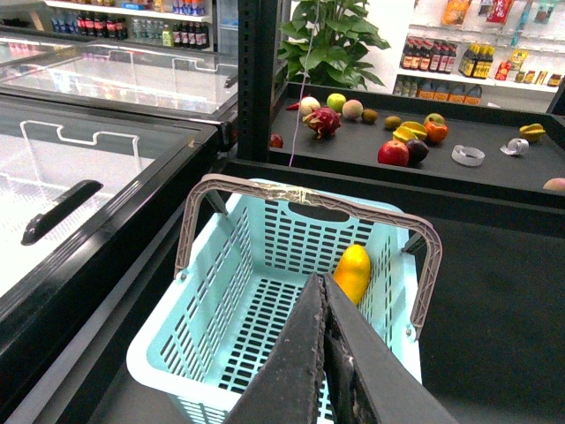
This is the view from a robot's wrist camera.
In terms of distance to the camera, which is greater: point (433, 149) or point (246, 146)? Reply in plain English.
In this photo, of point (433, 149) and point (246, 146), the more distant one is point (433, 149).

Point (59, 374) — depth? Reply in plain English.
The picture puts point (59, 374) at a depth of 43.6 cm.

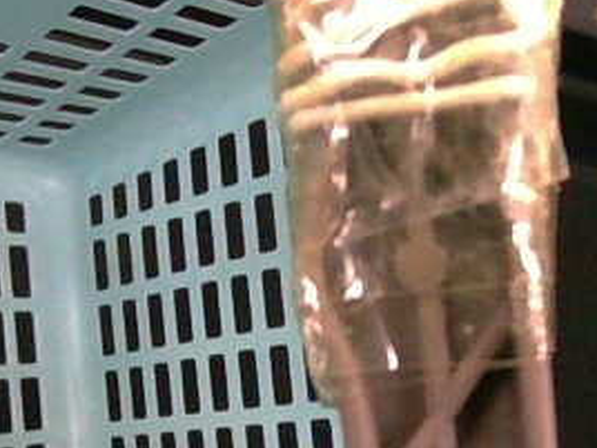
Point (154, 268) — depth? Reply in plain English.
The picture puts point (154, 268) at a depth of 34.1 cm.

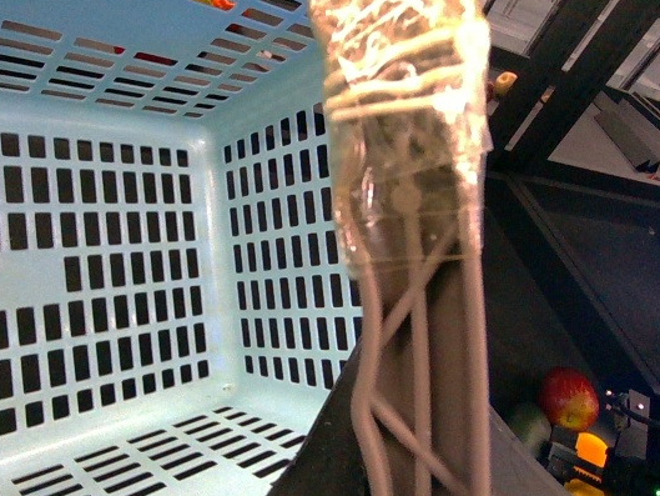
Point (328, 346) — depth? Reply in plain English.
The picture puts point (328, 346) at a depth of 30.9 cm.

